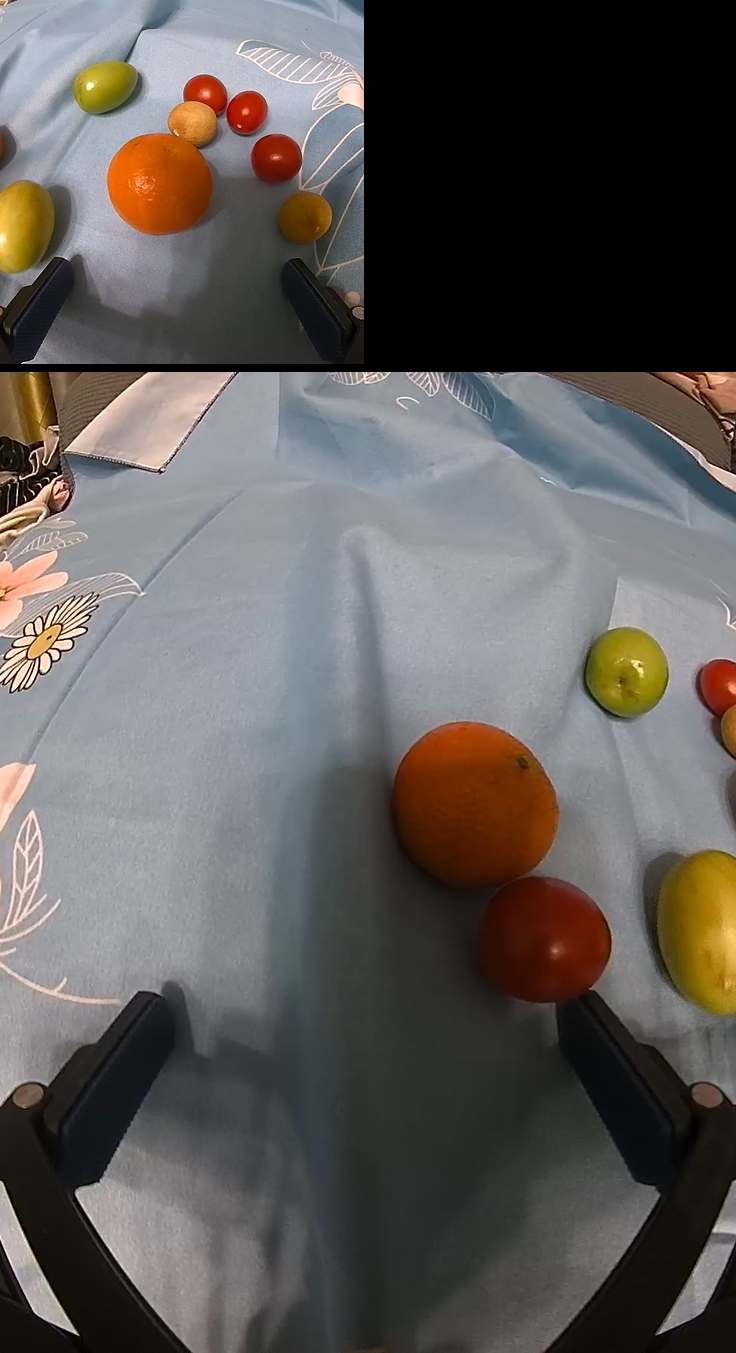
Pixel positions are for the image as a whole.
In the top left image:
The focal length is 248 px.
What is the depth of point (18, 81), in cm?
15.3
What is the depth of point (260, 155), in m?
0.124
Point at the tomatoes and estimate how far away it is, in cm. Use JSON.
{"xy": [246, 112], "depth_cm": 13.5}
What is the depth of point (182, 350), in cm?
9.0
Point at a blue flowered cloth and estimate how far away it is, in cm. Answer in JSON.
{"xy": [181, 314], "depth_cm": 9.9}
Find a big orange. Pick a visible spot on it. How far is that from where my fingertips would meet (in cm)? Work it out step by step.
Where the fingertips would meet: pixel (181, 257), depth ≈ 12.9 cm
Big orange: pixel (159, 183), depth ≈ 8.9 cm
Ahead = object depth - fingertip depth = 8.9 - 12.9 = -4.0 cm
Right of the fingertips ≈ -0.8 cm
Down from the fingertips ≈ -3.8 cm
Straight-line distance = sqrt(ahead^2 + right^2 + down^2) = sqrt((-4.0)^2 + (-0.8)^2 + (-3.8)^2) = 5.6 cm
